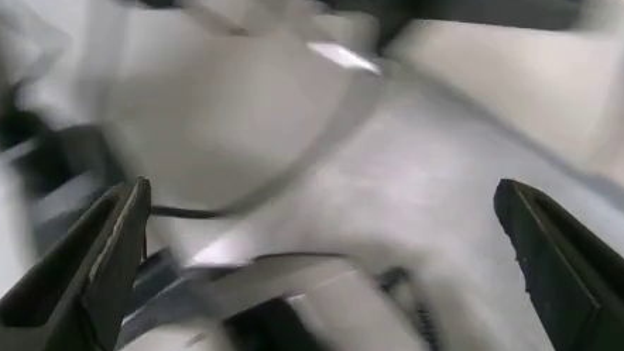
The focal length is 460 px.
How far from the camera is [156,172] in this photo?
0.83 m

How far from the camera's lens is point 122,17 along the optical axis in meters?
0.64

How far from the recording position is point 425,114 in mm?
1053

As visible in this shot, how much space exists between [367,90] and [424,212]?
28.6 cm

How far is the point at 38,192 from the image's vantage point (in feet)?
1.68

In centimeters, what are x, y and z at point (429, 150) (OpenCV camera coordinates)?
(24.9, -5.3, 100.1)

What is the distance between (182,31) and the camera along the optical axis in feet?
2.30

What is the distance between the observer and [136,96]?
725mm

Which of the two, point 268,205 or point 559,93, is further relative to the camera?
point 268,205

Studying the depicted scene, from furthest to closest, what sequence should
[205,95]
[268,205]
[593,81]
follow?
[268,205] → [205,95] → [593,81]

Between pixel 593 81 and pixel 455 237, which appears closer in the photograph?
pixel 593 81

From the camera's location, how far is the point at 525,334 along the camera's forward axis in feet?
2.48

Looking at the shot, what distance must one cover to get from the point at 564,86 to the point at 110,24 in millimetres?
606

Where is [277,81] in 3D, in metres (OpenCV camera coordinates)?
(-0.065, -0.173, 0.861)

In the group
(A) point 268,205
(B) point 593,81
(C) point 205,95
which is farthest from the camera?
(A) point 268,205

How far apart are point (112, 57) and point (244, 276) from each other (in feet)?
1.23

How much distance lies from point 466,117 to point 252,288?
24.40 inches

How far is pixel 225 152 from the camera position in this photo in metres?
0.89

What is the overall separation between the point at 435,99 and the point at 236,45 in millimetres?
497

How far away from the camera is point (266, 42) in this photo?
0.80 m

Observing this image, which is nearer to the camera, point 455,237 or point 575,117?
point 575,117

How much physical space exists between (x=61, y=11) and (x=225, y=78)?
269mm

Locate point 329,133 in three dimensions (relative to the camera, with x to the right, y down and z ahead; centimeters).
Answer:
(3.7, -9.2, 102.5)
